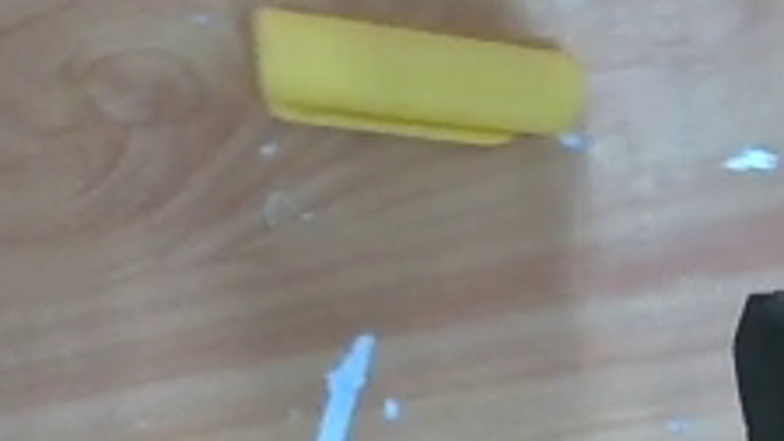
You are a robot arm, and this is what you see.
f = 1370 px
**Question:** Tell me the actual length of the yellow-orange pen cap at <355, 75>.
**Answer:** 1.7 inches

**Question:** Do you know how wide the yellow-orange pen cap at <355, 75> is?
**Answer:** 0.5 inches

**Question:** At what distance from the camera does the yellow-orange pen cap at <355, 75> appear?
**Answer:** 6.9 inches

